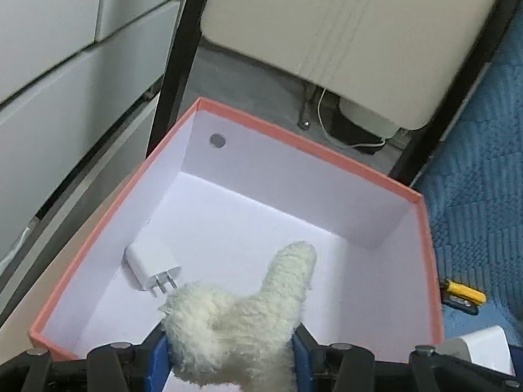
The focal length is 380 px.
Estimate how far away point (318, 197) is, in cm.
48.8
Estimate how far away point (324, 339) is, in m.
0.41
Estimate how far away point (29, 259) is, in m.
0.52
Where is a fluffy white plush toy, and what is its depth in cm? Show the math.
Location: (248, 323)
Endpoints: (165, 331), (292, 337)
Size in the image = sqrt((292 - 165)^2 + (337 - 331)^2) = 127 px
Real size: about 4.6 cm
Depth = focal length * real size / size in the image = 380 * 4.6 / 127 = 13.8 cm
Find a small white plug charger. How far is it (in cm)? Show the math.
Location: (151, 264)
Endpoints: (135, 276), (171, 253)
Size in the image = sqrt((171 - 135)^2 + (276 - 253)^2) = 43 px
Real size: about 4.3 cm
Depth = focal length * real size / size in the image = 380 * 4.3 / 43 = 38.0 cm
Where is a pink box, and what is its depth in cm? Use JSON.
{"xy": [425, 248], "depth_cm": 38.9}
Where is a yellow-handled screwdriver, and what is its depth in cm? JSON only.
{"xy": [463, 295], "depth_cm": 51.8}
